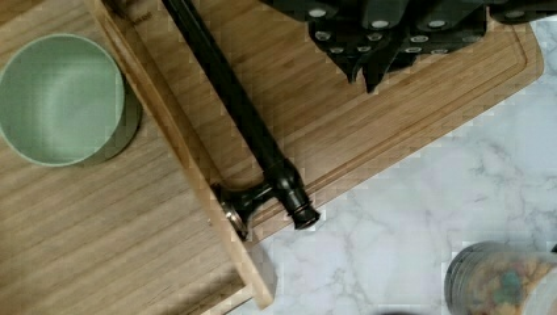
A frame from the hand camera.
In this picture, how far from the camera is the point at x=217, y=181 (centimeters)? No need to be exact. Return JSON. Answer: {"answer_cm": 35}
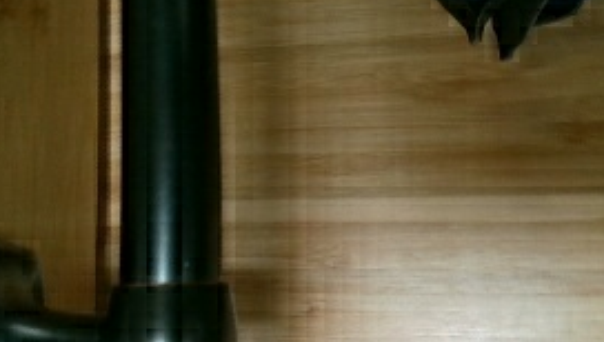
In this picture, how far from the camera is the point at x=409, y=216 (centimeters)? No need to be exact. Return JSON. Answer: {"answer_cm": 21}
